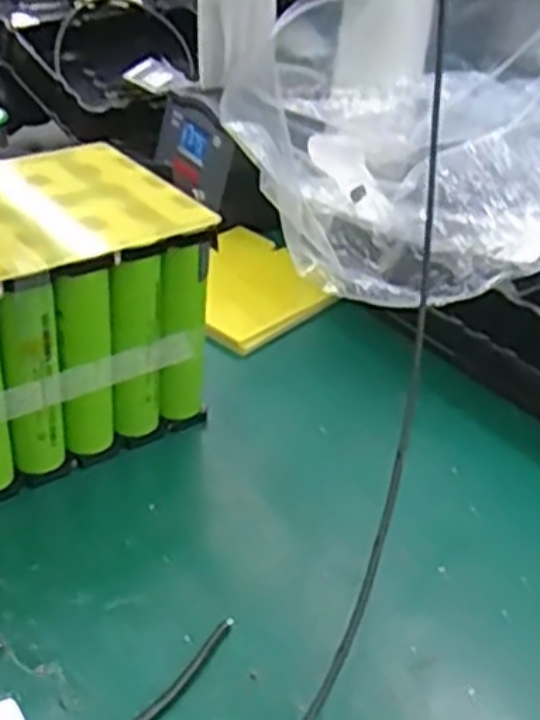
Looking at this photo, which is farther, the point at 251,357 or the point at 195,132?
the point at 195,132

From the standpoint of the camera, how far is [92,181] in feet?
1.788

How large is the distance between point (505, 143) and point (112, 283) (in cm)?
31.4

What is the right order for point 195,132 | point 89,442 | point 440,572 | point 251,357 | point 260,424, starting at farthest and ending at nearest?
point 195,132, point 251,357, point 260,424, point 89,442, point 440,572

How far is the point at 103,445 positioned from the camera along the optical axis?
1.771ft

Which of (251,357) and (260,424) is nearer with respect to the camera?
(260,424)

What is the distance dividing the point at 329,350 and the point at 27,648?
337mm

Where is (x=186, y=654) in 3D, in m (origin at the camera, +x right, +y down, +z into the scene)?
(-0.042, 0.148, 0.418)

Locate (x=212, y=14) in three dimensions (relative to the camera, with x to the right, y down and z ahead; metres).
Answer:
(-0.057, -0.329, 0.871)

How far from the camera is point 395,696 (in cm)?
40.7

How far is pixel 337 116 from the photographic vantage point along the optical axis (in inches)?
24.28

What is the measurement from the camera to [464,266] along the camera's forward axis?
23.94 inches

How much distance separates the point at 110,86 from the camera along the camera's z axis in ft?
3.318

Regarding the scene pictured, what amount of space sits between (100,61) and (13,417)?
2.072ft

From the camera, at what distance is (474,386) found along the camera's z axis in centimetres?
64.2

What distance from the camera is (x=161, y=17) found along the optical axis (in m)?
1.020

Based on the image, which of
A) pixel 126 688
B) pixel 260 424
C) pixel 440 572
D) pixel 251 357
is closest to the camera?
pixel 126 688

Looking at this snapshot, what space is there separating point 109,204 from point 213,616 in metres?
0.249

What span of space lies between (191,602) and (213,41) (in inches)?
24.45

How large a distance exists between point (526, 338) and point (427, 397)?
0.256 feet

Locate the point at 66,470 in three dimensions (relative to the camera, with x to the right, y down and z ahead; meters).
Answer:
(-0.126, 0.069, 0.524)

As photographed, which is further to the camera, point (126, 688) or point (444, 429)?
point (444, 429)

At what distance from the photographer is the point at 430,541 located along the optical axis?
0.499m
